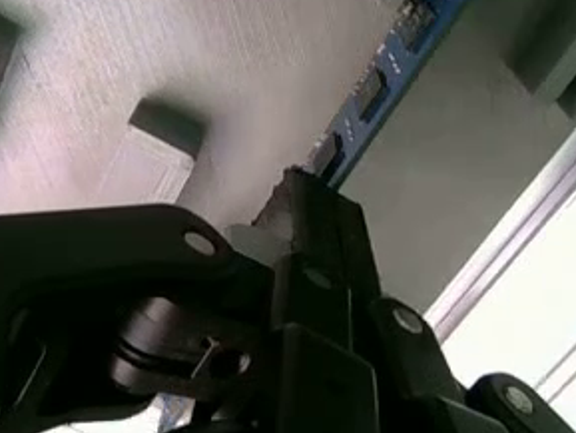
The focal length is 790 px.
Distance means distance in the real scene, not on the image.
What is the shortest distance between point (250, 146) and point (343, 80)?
0.027 meters

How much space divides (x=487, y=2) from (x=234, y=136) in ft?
0.205

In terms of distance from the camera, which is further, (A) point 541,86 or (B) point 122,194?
(B) point 122,194

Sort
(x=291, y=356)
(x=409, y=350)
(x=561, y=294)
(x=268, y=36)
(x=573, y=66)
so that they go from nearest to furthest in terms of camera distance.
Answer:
1. (x=291, y=356)
2. (x=409, y=350)
3. (x=573, y=66)
4. (x=268, y=36)
5. (x=561, y=294)

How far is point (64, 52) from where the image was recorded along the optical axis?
0.179m

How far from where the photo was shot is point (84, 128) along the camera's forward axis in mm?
187

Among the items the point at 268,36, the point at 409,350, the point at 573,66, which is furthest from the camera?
the point at 268,36

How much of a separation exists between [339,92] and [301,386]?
4.08 inches

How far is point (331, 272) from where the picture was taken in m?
0.130

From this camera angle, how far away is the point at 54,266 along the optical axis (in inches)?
3.73

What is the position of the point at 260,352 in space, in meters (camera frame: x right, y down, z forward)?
(-0.004, 0.018, 0.102)

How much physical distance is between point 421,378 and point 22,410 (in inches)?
2.18

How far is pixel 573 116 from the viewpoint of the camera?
0.528ft

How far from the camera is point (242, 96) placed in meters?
0.183

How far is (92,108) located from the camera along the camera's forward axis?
0.185 m

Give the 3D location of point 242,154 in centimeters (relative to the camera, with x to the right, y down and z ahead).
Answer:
(-1.1, -1.4, 19.0)

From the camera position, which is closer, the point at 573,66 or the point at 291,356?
the point at 291,356

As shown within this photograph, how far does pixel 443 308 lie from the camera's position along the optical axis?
21.3cm

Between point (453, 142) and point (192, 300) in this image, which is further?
point (453, 142)

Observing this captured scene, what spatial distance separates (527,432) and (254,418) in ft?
0.154

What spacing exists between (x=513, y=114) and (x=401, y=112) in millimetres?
25

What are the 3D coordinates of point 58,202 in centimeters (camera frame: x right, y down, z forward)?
(-5.7, -0.3, 19.6)

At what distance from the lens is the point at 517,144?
188 millimetres
